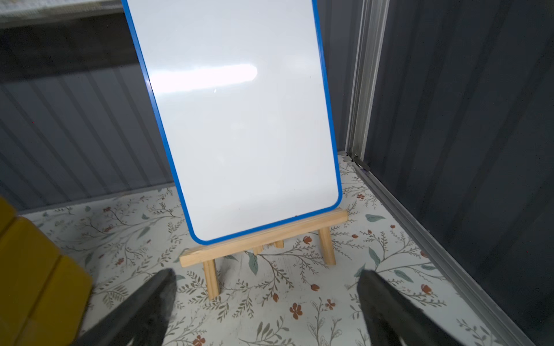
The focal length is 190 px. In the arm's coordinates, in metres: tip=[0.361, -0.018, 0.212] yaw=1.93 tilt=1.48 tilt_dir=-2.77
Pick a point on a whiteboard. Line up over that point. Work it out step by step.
Whiteboard: pixel (239, 120)
Going straight down, the gripper lands: below the picture
Offset right in the picture ≈ -0.035 m
Offset up in the picture ≈ 0.174 m
Picture right, in the arm's axes = (cos(yaw), sin(yaw)) = (cos(1.93), sin(1.93)) = (-0.352, 0.936)
Picture up, in the arm's axes = (-sin(yaw), cos(yaw)) = (-0.936, -0.352)
Move = offset right · picture right + offset up · picture up = -0.035 · (-0.352, 0.936) + 0.174 · (-0.936, -0.352) = (-0.151, -0.094) m
Target = tip + move = (0.361, -0.018) + (-0.151, -0.094) = (0.210, -0.112) m
Distance to move = √((-0.151)² + (-0.094)²) = 0.178 m
Already lined up (within 0.02 m)? 0.178 ≥ 0.02, so no
